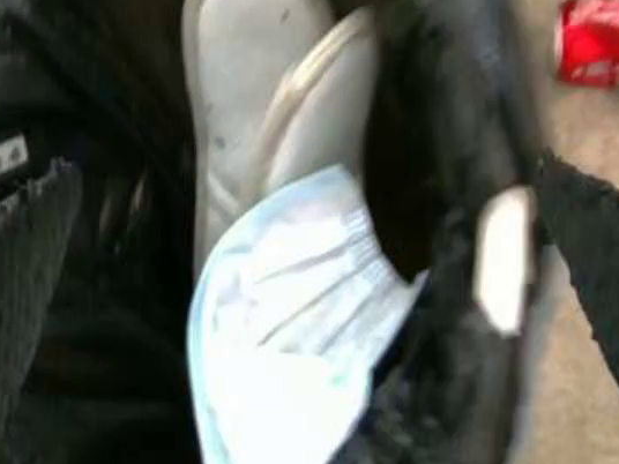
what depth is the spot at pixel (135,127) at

318 mm

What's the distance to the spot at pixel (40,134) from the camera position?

281 mm

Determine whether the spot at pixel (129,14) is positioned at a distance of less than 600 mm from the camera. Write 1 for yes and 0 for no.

1

